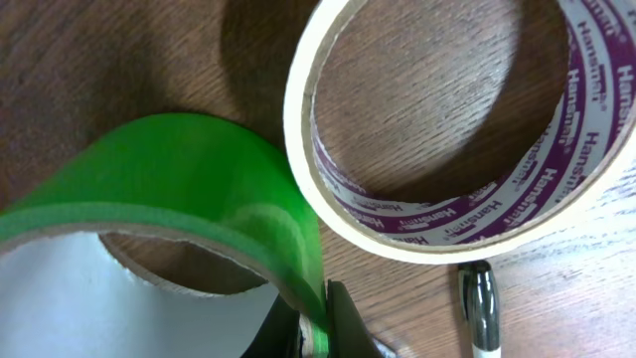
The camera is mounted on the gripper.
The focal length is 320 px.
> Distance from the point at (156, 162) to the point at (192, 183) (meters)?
~0.011 meters
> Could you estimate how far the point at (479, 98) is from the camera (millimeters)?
Around 100 millimeters.
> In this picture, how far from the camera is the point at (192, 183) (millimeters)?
Roughly 70 millimeters.
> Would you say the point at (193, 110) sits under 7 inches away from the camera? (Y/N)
Y.
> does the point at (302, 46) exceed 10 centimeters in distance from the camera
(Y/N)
N.
